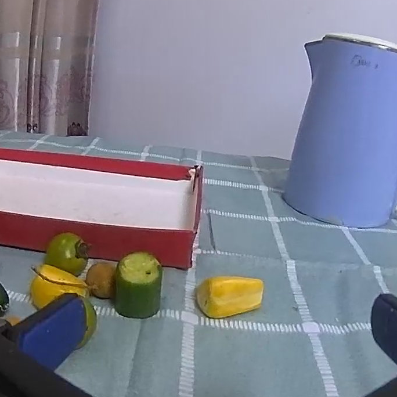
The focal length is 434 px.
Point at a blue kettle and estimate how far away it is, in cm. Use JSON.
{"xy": [369, 131], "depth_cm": 49.6}
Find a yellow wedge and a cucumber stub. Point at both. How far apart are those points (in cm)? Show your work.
Yellow wedge: at (230, 296), depth ≈ 30.5 cm
Cucumber stub: at (139, 286), depth ≈ 28.2 cm
Gap across the image ≈ 6.2 cm
Depth gap = 30.5 - 28.2 = 2.3 cm
Distance = √(gap across the image² + depth gap²) = √(6.2² + 2.3²) = 6.6 cm
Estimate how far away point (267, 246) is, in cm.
43.4
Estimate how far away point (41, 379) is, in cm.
6.6
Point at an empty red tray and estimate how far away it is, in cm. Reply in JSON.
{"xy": [40, 223], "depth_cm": 33.6}
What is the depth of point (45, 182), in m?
0.50
